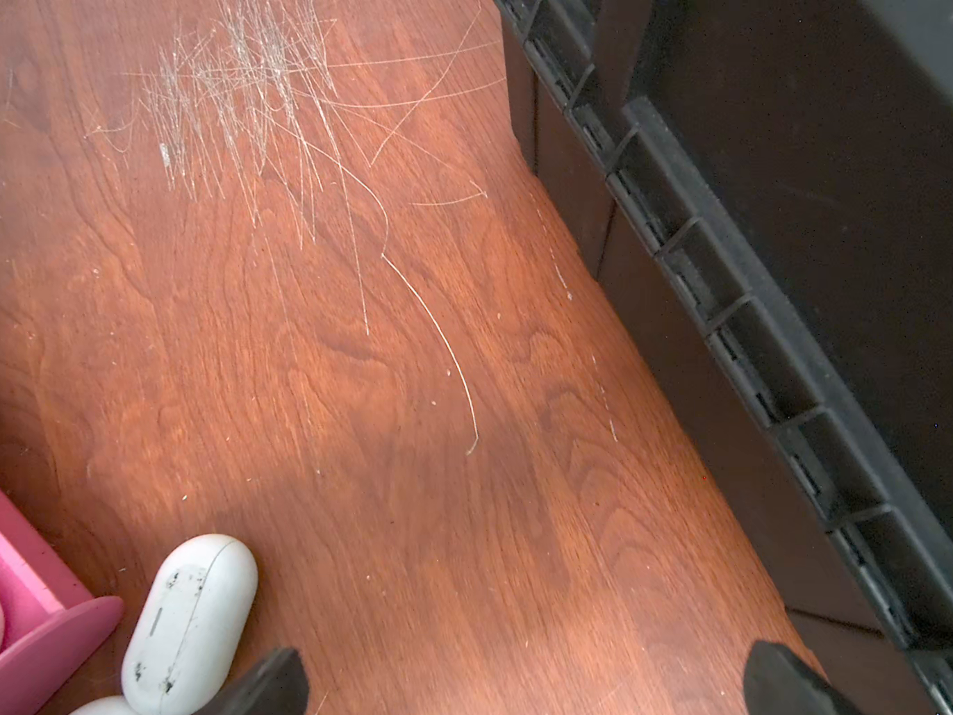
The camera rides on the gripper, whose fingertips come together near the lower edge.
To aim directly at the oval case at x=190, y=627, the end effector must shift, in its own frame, down.
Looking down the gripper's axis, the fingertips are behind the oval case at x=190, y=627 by 6.7 cm.
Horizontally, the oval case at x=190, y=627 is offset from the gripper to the left.
